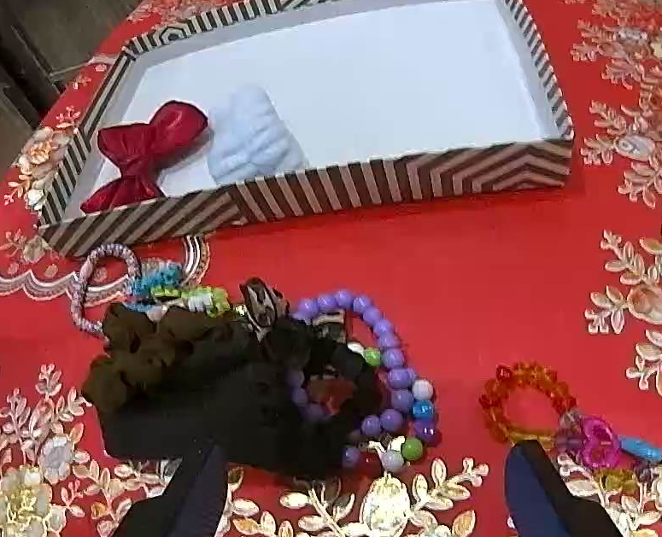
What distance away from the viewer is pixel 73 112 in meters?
0.45

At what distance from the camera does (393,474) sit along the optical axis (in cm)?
20.6

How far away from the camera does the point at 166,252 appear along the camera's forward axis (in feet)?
1.02

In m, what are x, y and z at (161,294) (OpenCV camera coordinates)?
(-0.093, 0.013, 0.278)

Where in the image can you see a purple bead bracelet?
(396, 369)

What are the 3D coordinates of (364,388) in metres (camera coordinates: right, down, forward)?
(0.014, 0.050, 0.215)

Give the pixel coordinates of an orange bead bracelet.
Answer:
[526,400]

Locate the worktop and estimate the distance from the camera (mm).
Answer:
[524, 258], 247 mm

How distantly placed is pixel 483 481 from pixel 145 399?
0.467 feet

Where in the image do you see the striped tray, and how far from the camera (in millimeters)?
(405,181), 266 millimeters

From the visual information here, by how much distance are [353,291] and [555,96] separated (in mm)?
153

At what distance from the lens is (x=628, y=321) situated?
0.702 ft

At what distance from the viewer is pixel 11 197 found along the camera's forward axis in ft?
1.31

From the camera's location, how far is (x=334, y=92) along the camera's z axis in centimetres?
35.3

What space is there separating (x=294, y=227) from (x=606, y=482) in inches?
8.09

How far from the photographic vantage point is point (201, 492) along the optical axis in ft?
0.32

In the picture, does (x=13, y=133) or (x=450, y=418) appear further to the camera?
(x=13, y=133)

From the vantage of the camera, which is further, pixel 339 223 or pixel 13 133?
pixel 13 133

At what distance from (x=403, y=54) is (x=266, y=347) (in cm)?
26.0

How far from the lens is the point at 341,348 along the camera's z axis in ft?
0.72

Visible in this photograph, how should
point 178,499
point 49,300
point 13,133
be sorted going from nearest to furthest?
point 178,499 → point 49,300 → point 13,133

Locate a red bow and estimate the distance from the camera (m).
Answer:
(149, 151), 0.343 m

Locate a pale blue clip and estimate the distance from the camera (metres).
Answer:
[260,147], 0.283 metres
